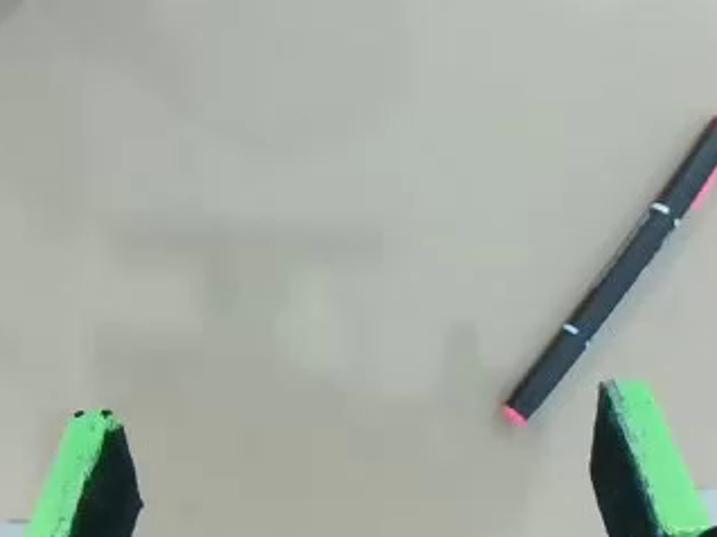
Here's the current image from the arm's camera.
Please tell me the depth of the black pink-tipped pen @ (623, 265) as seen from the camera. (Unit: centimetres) 25.6 centimetres
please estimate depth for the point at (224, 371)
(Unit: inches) 9.5 inches
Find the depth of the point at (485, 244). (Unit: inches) 10.0 inches
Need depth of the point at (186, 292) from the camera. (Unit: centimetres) 24.0 centimetres
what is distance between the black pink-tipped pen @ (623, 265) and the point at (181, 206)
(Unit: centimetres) 14.1 centimetres
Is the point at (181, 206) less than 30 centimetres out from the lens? Yes
